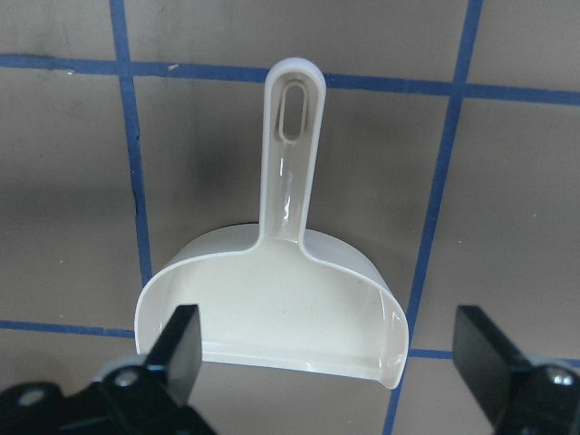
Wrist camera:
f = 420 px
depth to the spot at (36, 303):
37.6cm
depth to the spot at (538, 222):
33.6cm
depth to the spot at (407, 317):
37.2cm
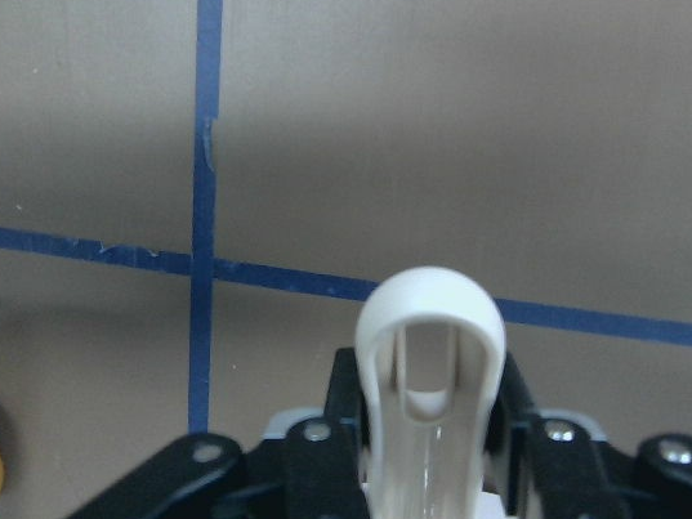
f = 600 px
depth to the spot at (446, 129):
23.7cm
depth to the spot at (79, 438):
29.6cm
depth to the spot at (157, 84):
25.7cm
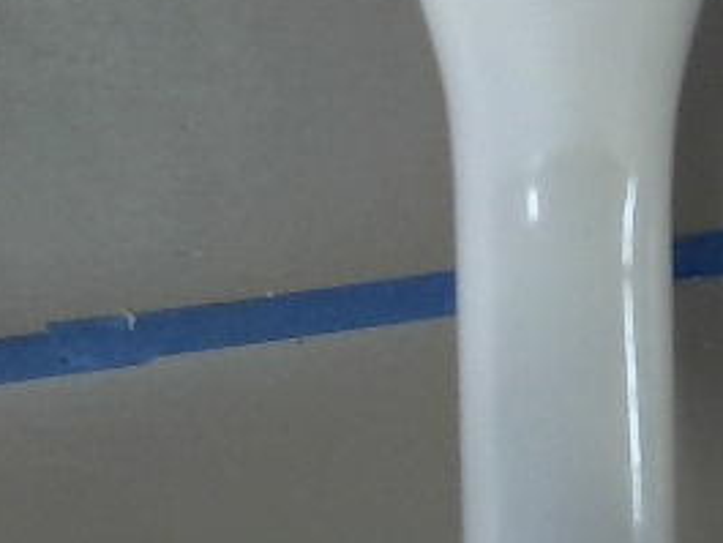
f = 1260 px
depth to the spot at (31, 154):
23.0cm
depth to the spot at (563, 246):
13.3cm
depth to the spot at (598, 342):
13.5cm
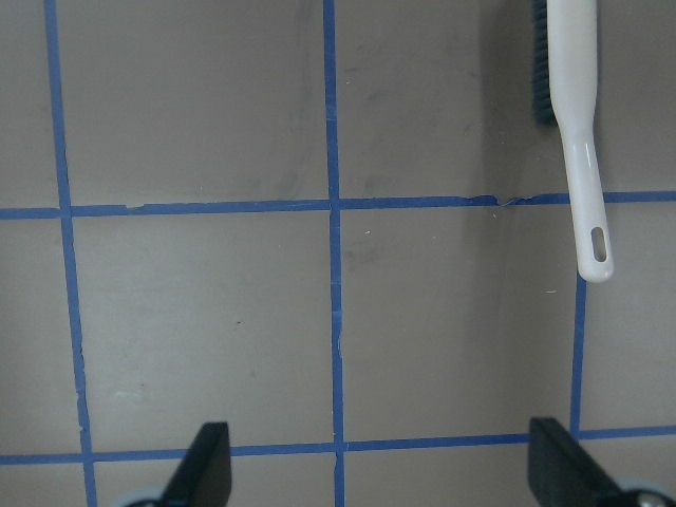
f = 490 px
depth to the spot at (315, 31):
43.4cm
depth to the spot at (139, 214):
44.8cm
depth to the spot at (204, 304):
46.2cm
